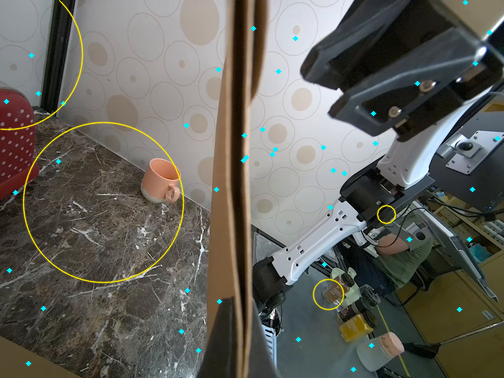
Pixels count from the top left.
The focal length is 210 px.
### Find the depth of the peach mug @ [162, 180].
21.3 in.

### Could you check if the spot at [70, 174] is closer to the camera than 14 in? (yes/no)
no

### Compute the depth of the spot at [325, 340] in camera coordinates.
Estimated at 24.2 in.

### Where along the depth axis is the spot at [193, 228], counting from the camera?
About 24.1 in.

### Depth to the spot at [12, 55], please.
It's 18.8 in away.

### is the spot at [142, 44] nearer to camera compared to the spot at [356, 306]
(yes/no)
yes

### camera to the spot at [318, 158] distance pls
The camera is 27.4 in from the spot at [318, 158].

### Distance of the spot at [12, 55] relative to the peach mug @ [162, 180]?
About 18.2 in apart.

